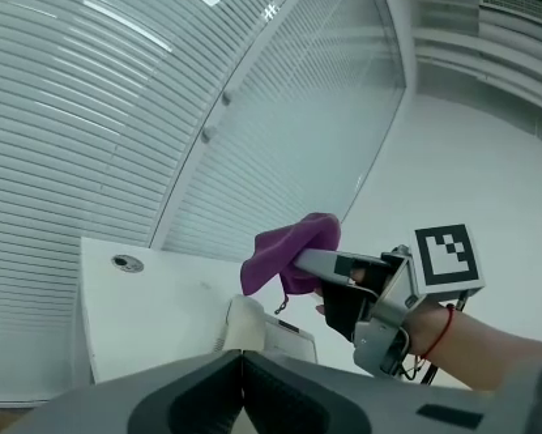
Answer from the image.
Pixel (x=425, y=181) is at a depth of 46 in.
Comparing pixel (x=137, y=326) with pixel (x=208, y=128), the object at greater depth is pixel (x=208, y=128).
Between pixel (x=208, y=128) and pixel (x=137, y=326), the distance is 17 in.
Pixel (x=203, y=348) lies at roughly 9 in from the camera.
The distance from the camera to pixel (x=112, y=365) comes out to 5 in.
In camera coordinates, pixel (x=361, y=271) has a depth of 7 in.
